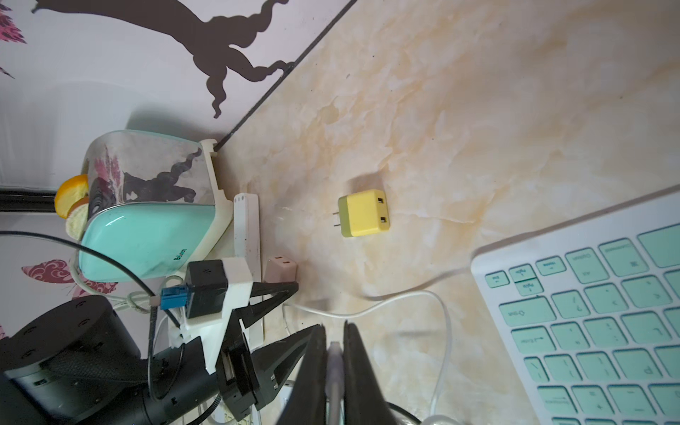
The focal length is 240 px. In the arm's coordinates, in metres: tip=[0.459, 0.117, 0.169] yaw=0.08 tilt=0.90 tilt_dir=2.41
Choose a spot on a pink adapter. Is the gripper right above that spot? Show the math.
Pink adapter: pixel (281, 269)
Going straight down, the gripper lands at: (448, 285)
Gap right in the picture ≈ -0.209 m
Gap up in the picture ≈ 0.000 m
Picture right, in the arm's axes = (cos(yaw), sin(yaw)) = (cos(0.08), sin(0.08)) = (0.997, 0.080)
Picture up, in the arm's axes = (-sin(yaw), cos(yaw)) = (-0.080, 0.997)
Move = gap right · picture right + gap up · picture up = -0.209 · (0.997, 0.080) + 0.000 · (-0.080, 0.997) = (-0.208, -0.017) m
Goal = tip + move = (0.459, 0.117) + (-0.208, -0.017) = (0.251, 0.100) m
Distance to move = √((-0.208)² + (-0.017)²) = 0.209 m
Lined up (within 0.02 m)? 0.209 ≥ 0.02, so no
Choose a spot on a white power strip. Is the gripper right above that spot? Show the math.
White power strip: pixel (247, 220)
Going straight down, the gripper lands at: (448, 285)
Gap right in the picture ≈ -0.287 m
Gap up in the picture ≈ 0.066 m
Picture right, in the arm's axes = (cos(yaw), sin(yaw)) = (cos(0.08), sin(0.08)) = (0.997, 0.080)
Picture up, in the arm's axes = (-sin(yaw), cos(yaw)) = (-0.080, 0.997)
Move = gap right · picture right + gap up · picture up = -0.287 · (0.997, 0.080) + 0.066 · (-0.080, 0.997) = (-0.291, 0.043) m
Goal = tip + move = (0.459, 0.117) + (-0.291, 0.043) = (0.168, 0.160) m
Distance to move = √((-0.291)² + 0.043²) = 0.294 m
Lined up (within 0.02 m)? 0.294 ≥ 0.02, so no
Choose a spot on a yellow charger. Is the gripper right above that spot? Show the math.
Yellow charger: pixel (364, 213)
Going straight down, the gripper lands at: (448, 285)
Gap right in the picture ≈ -0.068 m
Gap up in the picture ≈ 0.063 m
Picture right, in the arm's axes = (cos(yaw), sin(yaw)) = (cos(0.08), sin(0.08)) = (0.997, 0.080)
Picture up, in the arm's axes = (-sin(yaw), cos(yaw)) = (-0.080, 0.997)
Move = gap right · picture right + gap up · picture up = -0.068 · (0.997, 0.080) + 0.063 · (-0.080, 0.997) = (-0.073, 0.057) m
Goal = tip + move = (0.459, 0.117) + (-0.073, 0.057) = (0.386, 0.174) m
Distance to move = √((-0.073)² + 0.057²) = 0.093 m
Lined up (within 0.02 m)? 0.093 ≥ 0.02, so no
